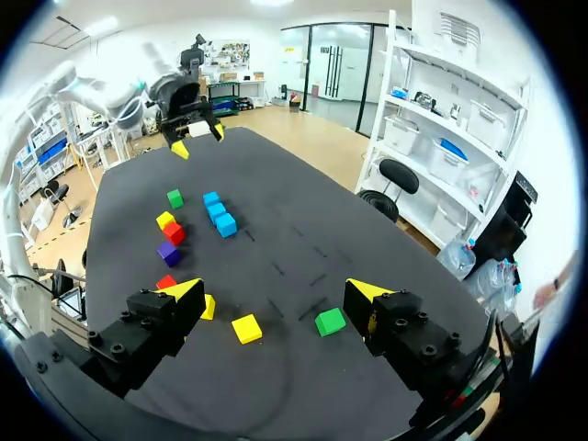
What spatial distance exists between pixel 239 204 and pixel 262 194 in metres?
0.064

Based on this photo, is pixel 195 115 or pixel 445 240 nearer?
pixel 195 115

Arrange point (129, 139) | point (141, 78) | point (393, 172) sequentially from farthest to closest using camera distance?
1. point (129, 139)
2. point (393, 172)
3. point (141, 78)

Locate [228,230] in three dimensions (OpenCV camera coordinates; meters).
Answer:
(-0.099, 0.030, 0.355)

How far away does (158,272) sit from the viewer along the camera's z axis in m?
0.287

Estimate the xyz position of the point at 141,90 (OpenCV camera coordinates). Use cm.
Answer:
(-32.6, -28.9, 29.5)

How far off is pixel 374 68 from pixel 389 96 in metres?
2.030

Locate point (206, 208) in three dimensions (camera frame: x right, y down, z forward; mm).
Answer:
(-167, -13, 411)

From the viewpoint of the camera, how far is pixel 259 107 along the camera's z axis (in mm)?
4197

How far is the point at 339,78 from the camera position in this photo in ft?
9.690

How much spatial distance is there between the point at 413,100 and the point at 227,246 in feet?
5.264

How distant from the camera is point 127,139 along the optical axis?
260.2 cm

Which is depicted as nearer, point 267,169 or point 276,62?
point 267,169

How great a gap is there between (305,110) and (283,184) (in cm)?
431.8

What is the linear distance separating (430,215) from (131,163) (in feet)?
6.722

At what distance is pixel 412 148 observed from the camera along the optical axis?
1.182 metres

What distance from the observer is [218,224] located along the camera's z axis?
0.351 m

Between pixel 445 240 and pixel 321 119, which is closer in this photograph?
pixel 445 240

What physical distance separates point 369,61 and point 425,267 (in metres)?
3.406

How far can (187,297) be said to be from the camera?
0.082 m

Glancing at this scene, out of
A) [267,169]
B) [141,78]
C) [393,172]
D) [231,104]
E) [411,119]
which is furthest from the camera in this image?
[231,104]

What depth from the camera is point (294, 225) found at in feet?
1.301

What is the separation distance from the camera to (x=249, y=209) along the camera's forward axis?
42.7 centimetres
